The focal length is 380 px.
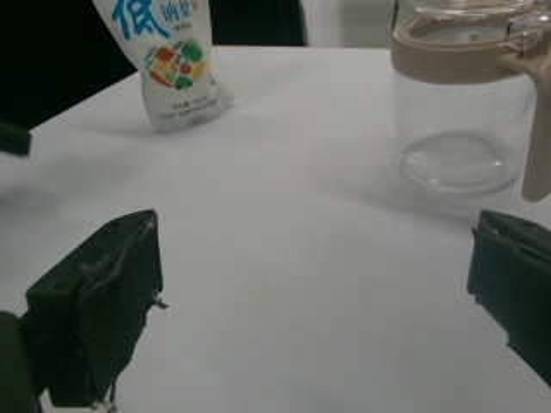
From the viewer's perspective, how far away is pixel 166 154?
1.153ft

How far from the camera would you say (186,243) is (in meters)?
0.254

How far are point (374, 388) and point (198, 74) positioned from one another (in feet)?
0.986

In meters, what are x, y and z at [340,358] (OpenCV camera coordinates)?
(0.030, 0.070, 0.172)

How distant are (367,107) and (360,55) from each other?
128 mm

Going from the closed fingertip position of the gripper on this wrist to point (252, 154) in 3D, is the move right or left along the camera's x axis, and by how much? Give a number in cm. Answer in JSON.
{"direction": "left", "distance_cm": 3.0}

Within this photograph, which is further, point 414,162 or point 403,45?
point 414,162

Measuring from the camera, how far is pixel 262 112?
0.374 meters

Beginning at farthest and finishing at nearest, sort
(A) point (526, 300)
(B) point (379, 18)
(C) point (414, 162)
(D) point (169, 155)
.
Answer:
(B) point (379, 18)
(D) point (169, 155)
(C) point (414, 162)
(A) point (526, 300)

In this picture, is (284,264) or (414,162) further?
(414,162)

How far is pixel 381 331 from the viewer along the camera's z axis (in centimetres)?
17.7

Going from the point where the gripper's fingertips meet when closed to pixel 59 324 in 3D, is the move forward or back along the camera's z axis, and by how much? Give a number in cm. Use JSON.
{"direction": "back", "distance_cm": 4.7}

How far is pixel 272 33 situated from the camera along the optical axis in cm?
128.9

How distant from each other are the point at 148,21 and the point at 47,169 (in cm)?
18.2

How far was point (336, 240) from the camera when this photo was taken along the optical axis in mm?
227

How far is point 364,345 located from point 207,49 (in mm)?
295

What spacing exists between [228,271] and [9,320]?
6.51 inches

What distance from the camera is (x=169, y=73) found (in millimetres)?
343

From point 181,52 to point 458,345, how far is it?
0.312 meters

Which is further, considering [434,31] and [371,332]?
[434,31]

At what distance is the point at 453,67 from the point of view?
18.1 cm

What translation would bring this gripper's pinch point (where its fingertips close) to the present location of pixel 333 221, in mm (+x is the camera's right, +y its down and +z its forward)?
(26, 3, 127)

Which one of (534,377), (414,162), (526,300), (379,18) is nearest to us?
(526,300)

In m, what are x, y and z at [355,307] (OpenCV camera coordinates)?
(0.041, 0.051, 0.190)

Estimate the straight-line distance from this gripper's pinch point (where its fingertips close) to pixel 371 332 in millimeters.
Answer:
92

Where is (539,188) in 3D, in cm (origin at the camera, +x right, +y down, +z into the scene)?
(13.2, -0.9, 18.3)

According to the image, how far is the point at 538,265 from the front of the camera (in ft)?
0.232
